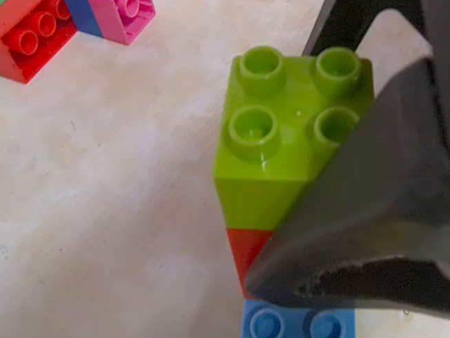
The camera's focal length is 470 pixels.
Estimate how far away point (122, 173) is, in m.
0.229
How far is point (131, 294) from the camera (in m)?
0.193
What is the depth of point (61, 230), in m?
0.211
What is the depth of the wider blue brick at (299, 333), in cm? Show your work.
Actual size ≈ 3.0 cm
Edges: (241, 332), (355, 334)
Apparent size = √((355 − 241)² + (334 − 332)²) = 114 px
Depth = focal length × actual size ÷ apparent size = 470 × 3.0 ÷ 114 = 12.4 cm
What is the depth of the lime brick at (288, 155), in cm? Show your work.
Actual size ≈ 3.3 cm
Edges: (277, 224), (306, 56)
Apparent size = √((306 − 277)² + (224 − 56)²) = 170 px
Depth = focal length × actual size ÷ apparent size = 470 × 3.3 ÷ 170 = 9.1 cm
